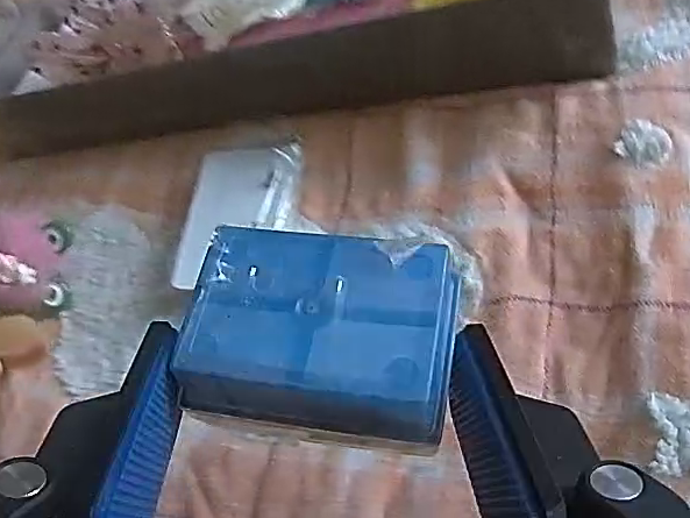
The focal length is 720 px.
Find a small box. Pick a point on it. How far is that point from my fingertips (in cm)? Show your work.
Where the fingertips would meet: pixel (322, 363), depth ≈ 12.9 cm
Small box: pixel (306, 330), depth ≈ 10.0 cm
Ahead = object depth - fingertip depth = 10.0 - 12.9 = -2.9 cm
Right of the fingertips ≈ -0.3 cm
Down from the fingertips ≈ -1.3 cm
Total distance = √(ahead² + right² + down²) = √((-2.9)² + (-0.3)² + (-1.3)²) = 3.2 cm
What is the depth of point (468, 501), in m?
0.165
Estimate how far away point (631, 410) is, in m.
0.162
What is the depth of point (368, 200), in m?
0.247
